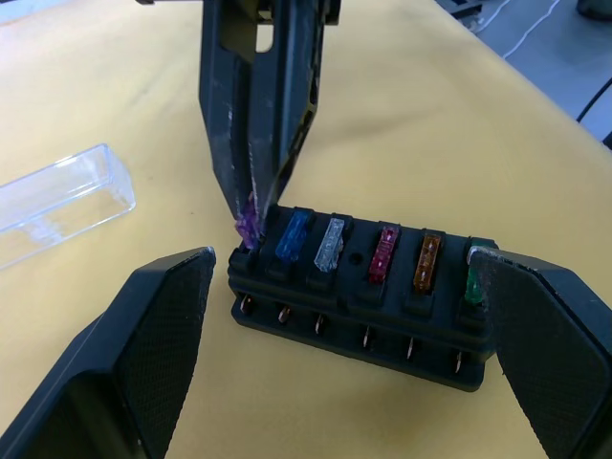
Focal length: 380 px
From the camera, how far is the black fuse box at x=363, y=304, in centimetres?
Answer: 12.3 centimetres.
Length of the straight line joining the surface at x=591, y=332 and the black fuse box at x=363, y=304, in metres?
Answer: 0.069 metres.
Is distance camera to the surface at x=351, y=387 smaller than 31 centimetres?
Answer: Yes.
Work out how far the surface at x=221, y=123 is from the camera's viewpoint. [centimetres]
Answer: 11.1 centimetres.
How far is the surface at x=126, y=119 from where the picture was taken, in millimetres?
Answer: 255 millimetres.
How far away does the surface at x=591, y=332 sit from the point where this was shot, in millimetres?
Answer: 61 millimetres.
